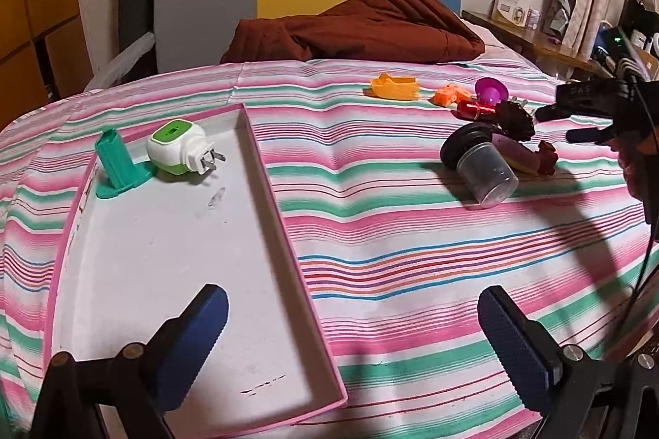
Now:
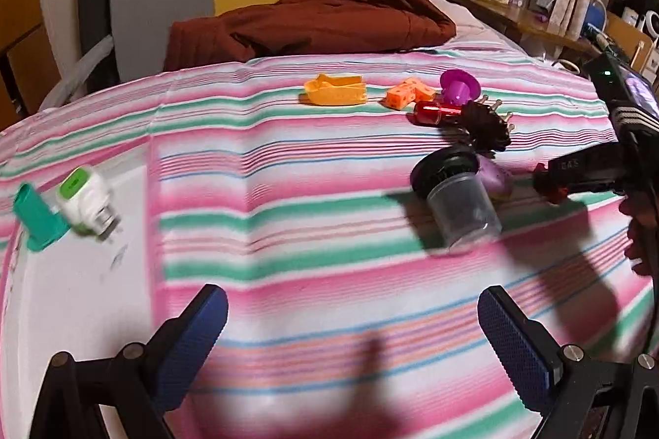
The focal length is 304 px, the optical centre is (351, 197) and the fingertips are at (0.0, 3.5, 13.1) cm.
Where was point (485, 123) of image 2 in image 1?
[515, 118]
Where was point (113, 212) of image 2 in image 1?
[216, 157]
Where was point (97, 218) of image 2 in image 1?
[202, 159]
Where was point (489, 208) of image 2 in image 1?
[507, 169]
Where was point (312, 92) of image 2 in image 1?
[377, 87]
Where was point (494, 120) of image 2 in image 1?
[522, 115]
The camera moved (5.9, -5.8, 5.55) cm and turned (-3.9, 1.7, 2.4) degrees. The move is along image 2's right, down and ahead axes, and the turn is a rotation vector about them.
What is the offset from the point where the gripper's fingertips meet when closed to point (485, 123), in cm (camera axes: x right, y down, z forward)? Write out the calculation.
Match in image 1: (515, 118)
Lens distortion: too large to triangulate
Depth ≈ 27.5 cm
Right of the camera ≈ 13.4 cm
Down from the camera ≈ -7.4 cm
From the fingertips = (right, down, depth) - fingertips = (13.4, -7.4, 27.5) - (0.0, 3.5, 13.1) = (13.4, -10.9, 14.4) cm
If I closed now, would that point be between the fingertips? no
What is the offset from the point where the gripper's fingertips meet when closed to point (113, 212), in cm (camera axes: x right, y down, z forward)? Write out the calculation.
Match in image 1: (216, 157)
Lens distortion: too large to triangulate
Depth ≈ 18.4 cm
Right of the camera ≈ -18.8 cm
Down from the camera ≈ 1.2 cm
From the fingertips = (right, down, depth) - fingertips = (-18.8, 1.2, 18.4) - (0.0, 3.5, 13.1) = (-18.8, -2.3, 5.3) cm
If I closed now, would that point be between the fingertips? no
